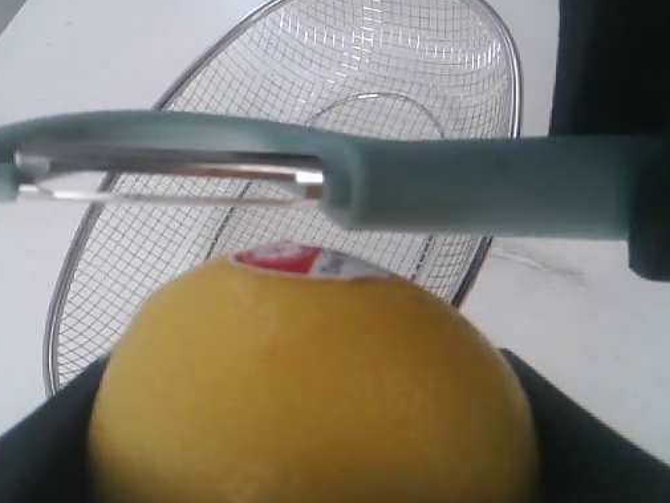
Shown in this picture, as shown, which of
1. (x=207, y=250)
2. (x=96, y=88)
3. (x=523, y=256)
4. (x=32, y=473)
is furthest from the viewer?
(x=96, y=88)

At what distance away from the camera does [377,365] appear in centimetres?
8.2

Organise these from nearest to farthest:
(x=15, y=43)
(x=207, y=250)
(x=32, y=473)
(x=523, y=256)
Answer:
1. (x=32, y=473)
2. (x=523, y=256)
3. (x=207, y=250)
4. (x=15, y=43)

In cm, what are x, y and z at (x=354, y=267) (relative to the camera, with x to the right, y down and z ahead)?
(0.3, 0.2, 9.8)

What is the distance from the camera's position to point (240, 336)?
84mm

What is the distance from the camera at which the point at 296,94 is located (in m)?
0.421

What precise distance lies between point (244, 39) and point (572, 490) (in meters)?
0.372

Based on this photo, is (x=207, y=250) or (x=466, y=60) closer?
(x=466, y=60)

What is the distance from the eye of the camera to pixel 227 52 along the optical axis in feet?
1.331

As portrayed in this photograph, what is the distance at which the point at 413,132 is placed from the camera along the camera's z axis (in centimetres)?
39.7

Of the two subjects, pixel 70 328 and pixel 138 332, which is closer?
pixel 138 332

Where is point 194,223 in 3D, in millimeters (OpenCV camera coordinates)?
(-88, -17, 405)

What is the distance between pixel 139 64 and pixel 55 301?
24.4 cm

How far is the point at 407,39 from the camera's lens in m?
0.389

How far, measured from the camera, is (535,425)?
0.093 m

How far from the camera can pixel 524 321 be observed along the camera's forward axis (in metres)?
0.335

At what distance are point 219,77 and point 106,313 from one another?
16.2 centimetres

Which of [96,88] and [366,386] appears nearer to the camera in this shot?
[366,386]

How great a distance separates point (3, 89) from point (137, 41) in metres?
0.138

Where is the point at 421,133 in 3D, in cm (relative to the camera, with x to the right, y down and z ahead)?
(5.2, -7.1, 39.3)

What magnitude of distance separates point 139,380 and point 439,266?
0.285m

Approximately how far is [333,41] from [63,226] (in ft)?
0.764

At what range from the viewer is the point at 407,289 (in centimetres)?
9.7
